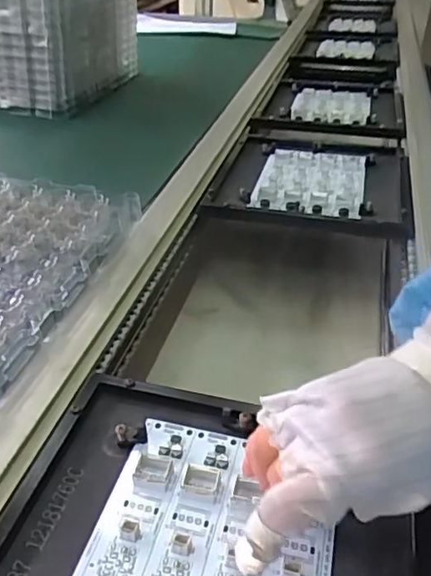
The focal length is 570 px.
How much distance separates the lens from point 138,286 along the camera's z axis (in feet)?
1.673

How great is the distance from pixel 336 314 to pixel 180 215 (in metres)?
0.226

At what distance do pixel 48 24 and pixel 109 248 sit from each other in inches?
18.62

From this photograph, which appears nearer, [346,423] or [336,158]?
[346,423]

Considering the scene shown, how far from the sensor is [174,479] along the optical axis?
335 mm

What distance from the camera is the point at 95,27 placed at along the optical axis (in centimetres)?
96.5

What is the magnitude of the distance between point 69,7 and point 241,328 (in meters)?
0.539

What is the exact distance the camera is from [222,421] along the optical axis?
1.232ft

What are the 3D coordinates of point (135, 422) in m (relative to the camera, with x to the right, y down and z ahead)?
(-0.053, 0.090, 0.371)

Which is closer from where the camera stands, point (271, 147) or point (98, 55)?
point (271, 147)

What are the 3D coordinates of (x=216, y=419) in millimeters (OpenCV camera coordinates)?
(1, 89, 377)

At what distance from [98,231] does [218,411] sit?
9.12 inches

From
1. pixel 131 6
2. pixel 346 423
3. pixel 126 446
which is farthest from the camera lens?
pixel 131 6

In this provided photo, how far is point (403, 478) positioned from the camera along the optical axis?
0.814 ft

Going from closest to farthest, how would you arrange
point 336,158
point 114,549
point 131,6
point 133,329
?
1. point 114,549
2. point 133,329
3. point 336,158
4. point 131,6

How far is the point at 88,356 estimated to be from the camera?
0.424 meters

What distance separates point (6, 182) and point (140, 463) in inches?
14.20

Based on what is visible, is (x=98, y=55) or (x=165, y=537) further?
(x=98, y=55)

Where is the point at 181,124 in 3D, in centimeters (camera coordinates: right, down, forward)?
(-6.6, -30.9, 112.7)

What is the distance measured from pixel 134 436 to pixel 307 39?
1460 millimetres

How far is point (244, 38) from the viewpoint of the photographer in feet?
5.231

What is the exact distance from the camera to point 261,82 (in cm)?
117.7

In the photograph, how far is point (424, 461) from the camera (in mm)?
249
